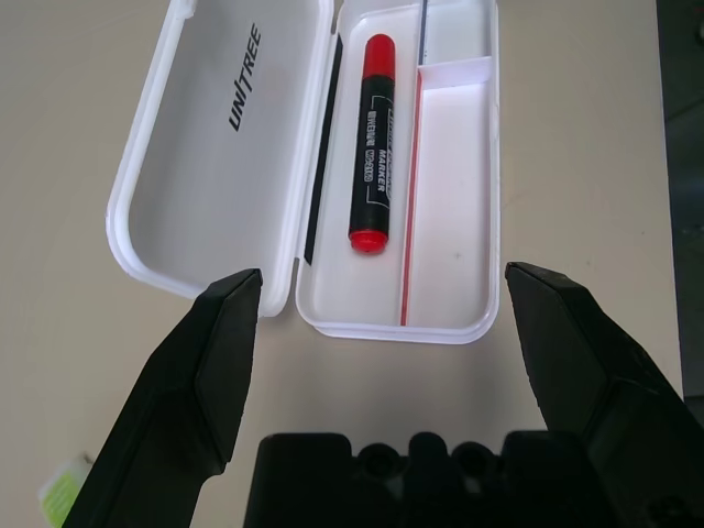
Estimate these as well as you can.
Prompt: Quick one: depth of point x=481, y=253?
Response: roughly 18.6 centimeters

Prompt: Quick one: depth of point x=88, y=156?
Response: roughly 27.3 centimeters

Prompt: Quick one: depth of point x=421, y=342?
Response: roughly 18.0 centimeters

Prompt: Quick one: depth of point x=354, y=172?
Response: roughly 20.6 centimeters

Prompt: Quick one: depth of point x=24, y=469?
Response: roughly 20.5 centimeters

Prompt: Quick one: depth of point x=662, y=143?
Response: roughly 18.5 centimeters

